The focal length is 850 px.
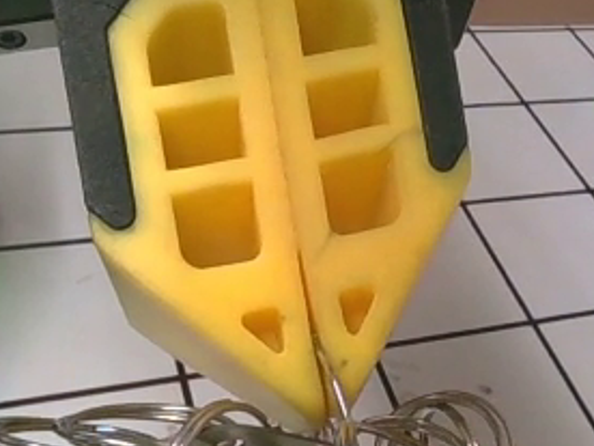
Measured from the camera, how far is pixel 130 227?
0.358 feet

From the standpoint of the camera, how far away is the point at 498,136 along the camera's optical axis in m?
0.605

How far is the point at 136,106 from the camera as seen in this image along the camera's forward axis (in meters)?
0.109

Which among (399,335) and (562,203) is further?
(562,203)

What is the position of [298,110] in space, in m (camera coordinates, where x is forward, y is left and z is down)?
(0.111, 0.000, -0.015)

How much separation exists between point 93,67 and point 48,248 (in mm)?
374

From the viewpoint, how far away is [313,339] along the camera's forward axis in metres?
0.112

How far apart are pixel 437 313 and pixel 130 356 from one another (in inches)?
6.71

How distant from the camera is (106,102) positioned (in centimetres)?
10.9

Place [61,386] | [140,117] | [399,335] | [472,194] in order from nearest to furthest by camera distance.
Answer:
[140,117], [61,386], [399,335], [472,194]

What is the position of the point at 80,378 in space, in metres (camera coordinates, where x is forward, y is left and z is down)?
(0.409, 0.103, 0.074)

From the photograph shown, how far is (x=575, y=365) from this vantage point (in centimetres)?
46.1

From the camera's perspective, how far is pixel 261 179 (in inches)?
4.36

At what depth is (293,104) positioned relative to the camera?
0.111 meters

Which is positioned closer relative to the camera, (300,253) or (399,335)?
(300,253)

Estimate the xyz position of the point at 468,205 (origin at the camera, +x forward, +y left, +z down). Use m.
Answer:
(0.547, -0.111, -0.011)

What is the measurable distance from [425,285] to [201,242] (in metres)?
0.381

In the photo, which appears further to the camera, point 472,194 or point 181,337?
point 472,194

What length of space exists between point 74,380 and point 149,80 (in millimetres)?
325

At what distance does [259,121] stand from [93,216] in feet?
0.080

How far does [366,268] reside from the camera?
4.42 inches

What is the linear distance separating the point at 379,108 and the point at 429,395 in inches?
13.09

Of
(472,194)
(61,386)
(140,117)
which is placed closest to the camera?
(140,117)
